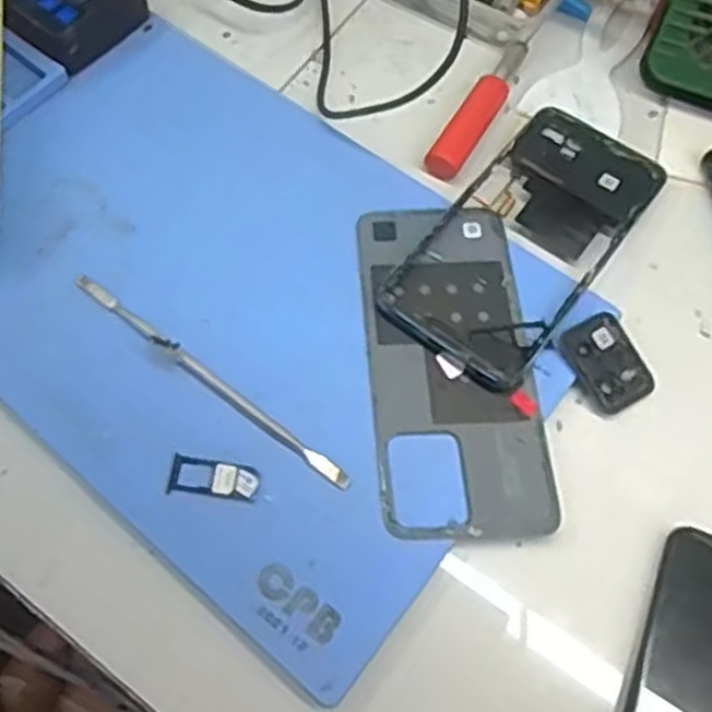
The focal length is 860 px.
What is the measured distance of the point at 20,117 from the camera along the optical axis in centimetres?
43.5

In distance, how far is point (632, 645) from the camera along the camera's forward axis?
1.191ft

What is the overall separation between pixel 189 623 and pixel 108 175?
22.4cm

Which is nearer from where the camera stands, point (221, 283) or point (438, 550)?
point (438, 550)

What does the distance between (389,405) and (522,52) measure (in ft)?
0.746

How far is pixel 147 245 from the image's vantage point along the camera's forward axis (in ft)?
1.393

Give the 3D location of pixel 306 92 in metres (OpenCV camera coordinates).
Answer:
(-0.028, -0.151, 0.476)

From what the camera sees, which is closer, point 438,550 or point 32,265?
point 438,550

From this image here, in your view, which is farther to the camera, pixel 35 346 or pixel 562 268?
pixel 562 268

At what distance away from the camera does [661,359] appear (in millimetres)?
422

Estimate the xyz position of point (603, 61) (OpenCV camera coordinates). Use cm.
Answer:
(14.2, -17.1, 49.7)

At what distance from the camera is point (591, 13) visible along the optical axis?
0.508 metres

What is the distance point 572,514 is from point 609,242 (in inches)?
5.40

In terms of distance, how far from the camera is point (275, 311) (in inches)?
16.26

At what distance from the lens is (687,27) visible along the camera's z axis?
17.44 inches

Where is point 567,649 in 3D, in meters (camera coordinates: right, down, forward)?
(0.080, 0.112, 0.363)

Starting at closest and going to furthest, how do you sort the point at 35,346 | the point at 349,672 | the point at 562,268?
1. the point at 349,672
2. the point at 35,346
3. the point at 562,268

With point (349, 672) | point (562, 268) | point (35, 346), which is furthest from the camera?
point (562, 268)

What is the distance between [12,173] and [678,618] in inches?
14.34

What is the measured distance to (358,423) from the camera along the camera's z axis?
1.280 ft

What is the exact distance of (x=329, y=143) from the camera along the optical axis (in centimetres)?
45.8

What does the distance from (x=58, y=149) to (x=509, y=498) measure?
28.2cm
